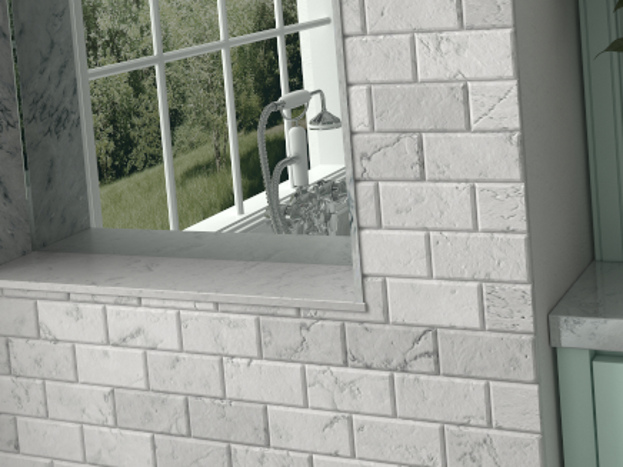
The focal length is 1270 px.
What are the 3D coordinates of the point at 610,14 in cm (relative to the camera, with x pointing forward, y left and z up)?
(194, -45, 33)

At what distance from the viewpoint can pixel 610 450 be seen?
1806 mm

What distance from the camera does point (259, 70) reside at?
78.5 inches

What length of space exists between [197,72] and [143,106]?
12 centimetres

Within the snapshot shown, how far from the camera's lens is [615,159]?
1.99m

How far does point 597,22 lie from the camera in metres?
1.95

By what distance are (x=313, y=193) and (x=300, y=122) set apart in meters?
0.11

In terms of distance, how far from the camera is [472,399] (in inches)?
70.2

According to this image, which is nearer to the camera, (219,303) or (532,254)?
(532,254)

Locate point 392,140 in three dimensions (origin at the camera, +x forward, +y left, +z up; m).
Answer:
(1.74, -0.11, 0.13)

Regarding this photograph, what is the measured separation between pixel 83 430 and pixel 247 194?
462mm

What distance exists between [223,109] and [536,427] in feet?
2.23

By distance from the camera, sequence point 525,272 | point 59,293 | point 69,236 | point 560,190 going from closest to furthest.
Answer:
point 525,272 → point 560,190 → point 59,293 → point 69,236

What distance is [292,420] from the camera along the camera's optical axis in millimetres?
1904

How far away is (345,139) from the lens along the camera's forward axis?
1.76 m

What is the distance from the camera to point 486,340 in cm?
175

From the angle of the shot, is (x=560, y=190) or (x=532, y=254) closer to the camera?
(x=532, y=254)

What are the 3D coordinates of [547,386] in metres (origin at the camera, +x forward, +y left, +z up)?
(1.79, -0.31, -0.20)

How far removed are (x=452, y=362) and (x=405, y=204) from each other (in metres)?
0.22

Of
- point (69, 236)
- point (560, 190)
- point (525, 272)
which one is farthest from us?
point (69, 236)

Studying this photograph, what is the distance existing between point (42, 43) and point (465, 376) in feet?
3.01

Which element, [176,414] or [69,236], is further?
[69,236]

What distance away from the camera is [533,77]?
1.73 meters
